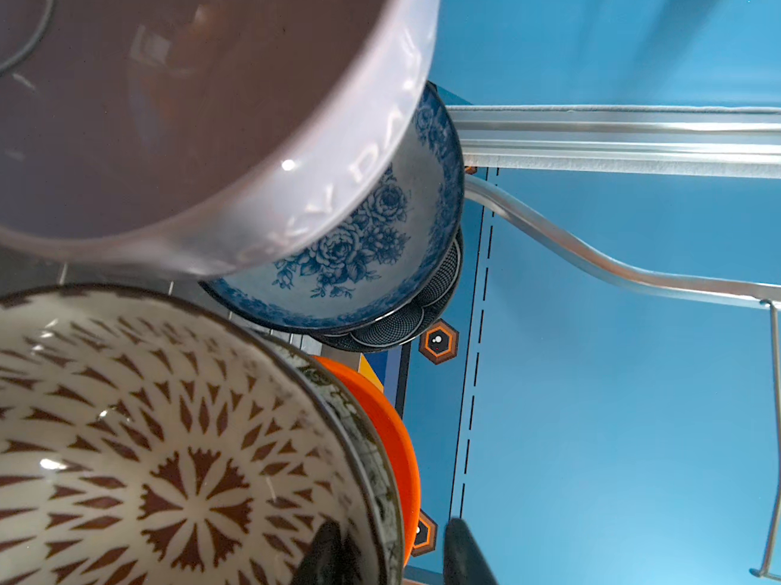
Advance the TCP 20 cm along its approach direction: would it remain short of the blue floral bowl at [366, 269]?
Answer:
No
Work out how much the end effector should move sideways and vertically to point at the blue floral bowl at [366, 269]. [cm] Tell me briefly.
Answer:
Shift 1.6 cm left and 1.9 cm up.
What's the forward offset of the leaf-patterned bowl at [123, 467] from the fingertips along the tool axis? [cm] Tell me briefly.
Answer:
Approximately 2.4 cm.
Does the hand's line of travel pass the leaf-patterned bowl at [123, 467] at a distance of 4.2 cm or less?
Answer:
No
